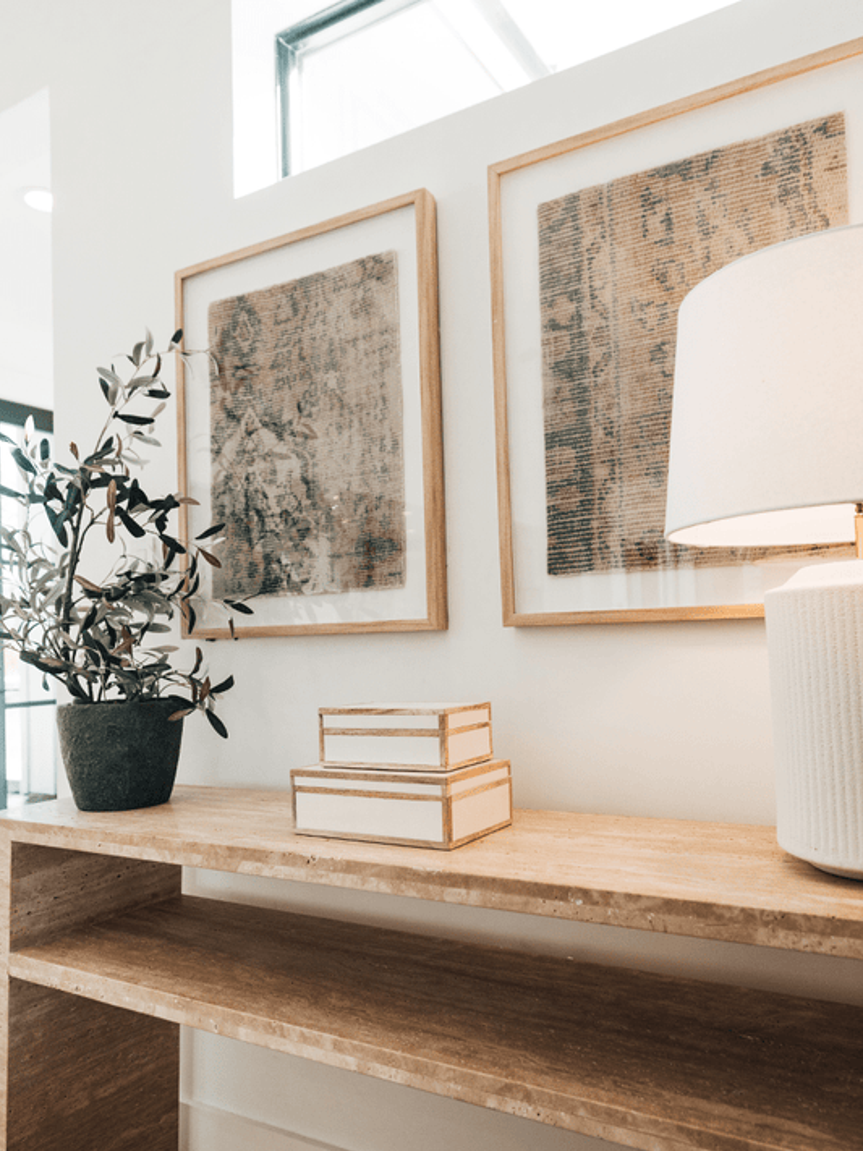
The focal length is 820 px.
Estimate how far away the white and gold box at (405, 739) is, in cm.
107.9
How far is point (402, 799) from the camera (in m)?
1.06
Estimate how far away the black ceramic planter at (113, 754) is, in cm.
135.1
